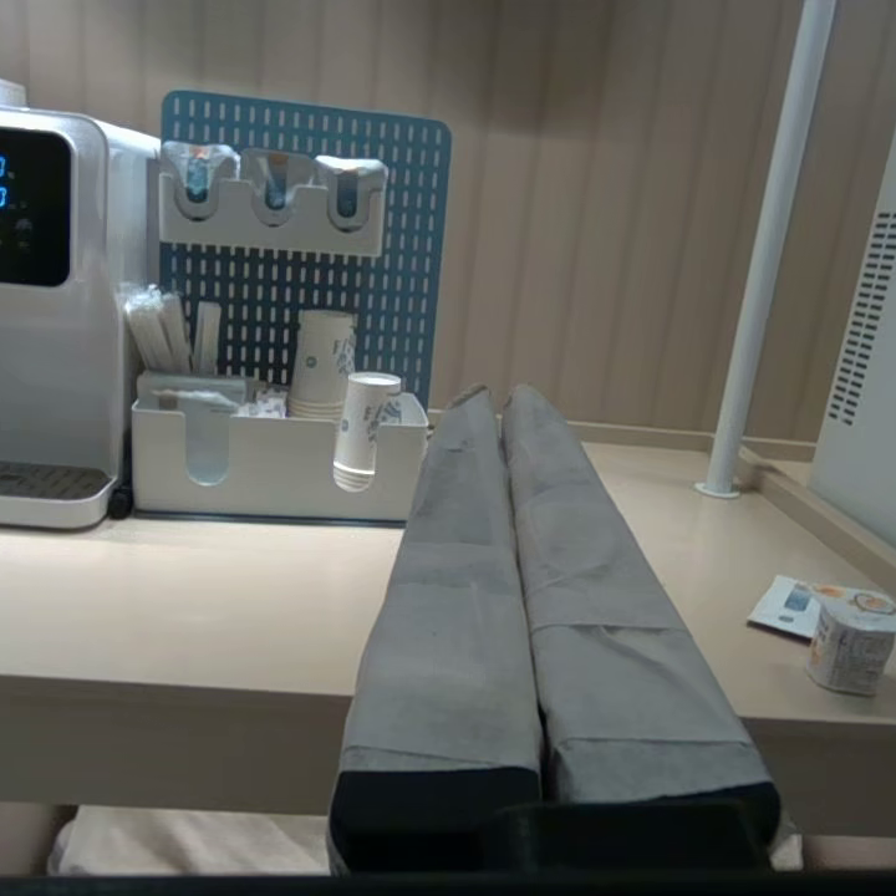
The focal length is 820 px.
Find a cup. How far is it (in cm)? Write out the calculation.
Pixel: (370, 387)
Endpoints: (341, 486), (377, 372)
Size in the image = sqrt((377 - 341)^2 + (486 - 372)^2) = 120 px
Actual size ≈ 11.6 cm
Distance = focal length * actual size / size in the image = 820 * 11.6 / 120 = 79.3 cm
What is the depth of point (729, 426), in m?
1.007
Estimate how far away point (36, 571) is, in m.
0.647
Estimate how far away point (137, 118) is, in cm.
105.0
